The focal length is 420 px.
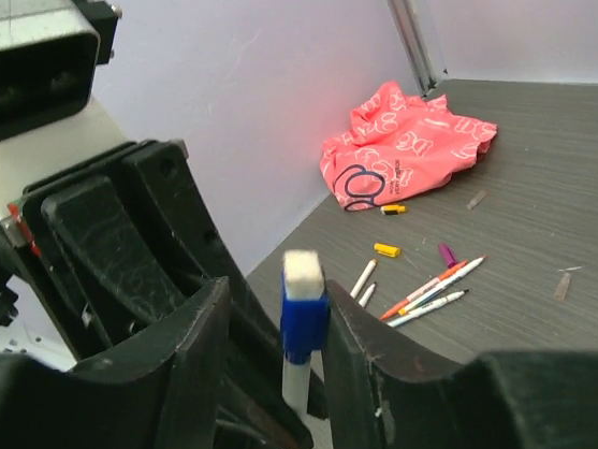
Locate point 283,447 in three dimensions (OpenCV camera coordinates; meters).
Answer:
(-0.005, 0.079, 0.146)

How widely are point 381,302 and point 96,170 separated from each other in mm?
496

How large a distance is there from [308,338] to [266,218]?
716 mm

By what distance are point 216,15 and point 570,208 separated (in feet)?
1.895

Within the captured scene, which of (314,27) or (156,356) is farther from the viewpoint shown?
(314,27)

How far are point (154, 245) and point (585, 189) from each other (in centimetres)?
58.1

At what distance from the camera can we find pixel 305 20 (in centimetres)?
75.2

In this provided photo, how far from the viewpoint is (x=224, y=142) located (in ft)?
2.412

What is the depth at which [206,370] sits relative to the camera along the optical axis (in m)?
0.102

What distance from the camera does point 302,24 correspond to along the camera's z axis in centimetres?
75.1

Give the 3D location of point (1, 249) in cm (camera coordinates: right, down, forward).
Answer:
(-15.3, 1.3, 20.7)

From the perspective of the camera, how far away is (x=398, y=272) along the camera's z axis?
61.0 centimetres

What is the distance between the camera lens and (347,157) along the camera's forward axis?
29.56 inches

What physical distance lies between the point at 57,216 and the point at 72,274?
0.027 meters

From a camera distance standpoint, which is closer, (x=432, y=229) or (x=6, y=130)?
(x=6, y=130)

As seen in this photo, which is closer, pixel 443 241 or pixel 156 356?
pixel 156 356

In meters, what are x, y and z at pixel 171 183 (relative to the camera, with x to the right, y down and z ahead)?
(-0.049, -0.016, 0.160)

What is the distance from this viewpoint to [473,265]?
0.552 m

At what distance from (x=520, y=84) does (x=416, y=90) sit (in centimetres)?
23.4

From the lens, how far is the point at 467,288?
1.772 feet

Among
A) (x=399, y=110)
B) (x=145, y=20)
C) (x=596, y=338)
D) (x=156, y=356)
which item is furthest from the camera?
(x=399, y=110)

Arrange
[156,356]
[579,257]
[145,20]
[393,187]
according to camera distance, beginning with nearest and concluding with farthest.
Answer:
1. [156,356]
2. [579,257]
3. [145,20]
4. [393,187]

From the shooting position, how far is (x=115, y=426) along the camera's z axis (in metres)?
0.051
